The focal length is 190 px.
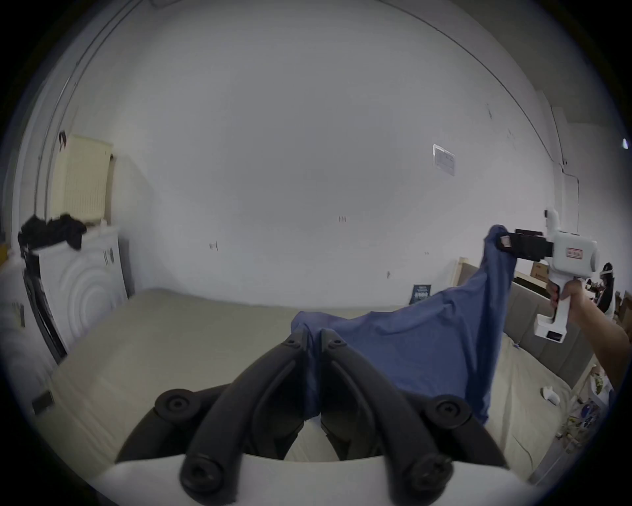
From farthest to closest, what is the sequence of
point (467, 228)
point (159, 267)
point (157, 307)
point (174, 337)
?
point (467, 228) > point (159, 267) > point (157, 307) > point (174, 337)

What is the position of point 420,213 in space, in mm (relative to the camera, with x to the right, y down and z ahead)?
(626, -240, 1003)

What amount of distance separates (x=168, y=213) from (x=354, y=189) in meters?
0.993

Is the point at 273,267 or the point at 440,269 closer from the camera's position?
the point at 273,267

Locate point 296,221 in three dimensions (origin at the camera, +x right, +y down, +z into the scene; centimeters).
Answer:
(-10.0, -15.9, 89.8)

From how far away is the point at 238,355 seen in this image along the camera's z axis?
1.739 feet

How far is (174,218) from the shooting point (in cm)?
78.5

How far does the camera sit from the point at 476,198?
3.477 ft

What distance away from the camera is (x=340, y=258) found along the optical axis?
0.980m

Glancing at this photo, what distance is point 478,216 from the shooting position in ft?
3.610

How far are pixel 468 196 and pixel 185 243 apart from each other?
1.864m

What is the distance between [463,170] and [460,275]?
0.761 meters

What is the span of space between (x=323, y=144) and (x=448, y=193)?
880mm

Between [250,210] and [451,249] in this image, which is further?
[451,249]

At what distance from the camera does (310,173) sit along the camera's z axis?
0.853m

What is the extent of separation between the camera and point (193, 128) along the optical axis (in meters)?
0.684

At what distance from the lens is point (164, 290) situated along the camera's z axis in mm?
791

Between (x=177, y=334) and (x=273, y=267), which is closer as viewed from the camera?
(x=177, y=334)

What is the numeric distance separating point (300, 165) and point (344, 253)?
0.500 metres

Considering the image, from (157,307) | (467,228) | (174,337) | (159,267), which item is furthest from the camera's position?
(467,228)

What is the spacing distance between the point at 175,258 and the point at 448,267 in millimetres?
1758

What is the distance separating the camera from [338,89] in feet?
2.460

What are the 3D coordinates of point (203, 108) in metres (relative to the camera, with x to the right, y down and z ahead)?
(-0.594, -0.764, 0.660)
